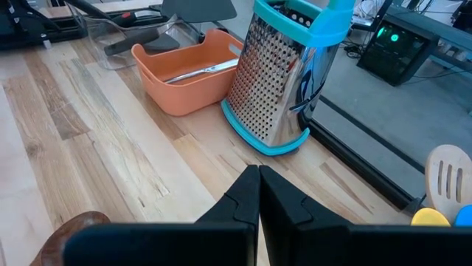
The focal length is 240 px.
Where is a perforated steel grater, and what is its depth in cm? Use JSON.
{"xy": [297, 32], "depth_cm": 27.1}
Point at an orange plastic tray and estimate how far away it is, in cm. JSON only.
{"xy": [184, 96], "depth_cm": 38.6}
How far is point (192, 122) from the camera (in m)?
0.428
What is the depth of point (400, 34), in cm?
227.4
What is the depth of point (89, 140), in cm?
36.6
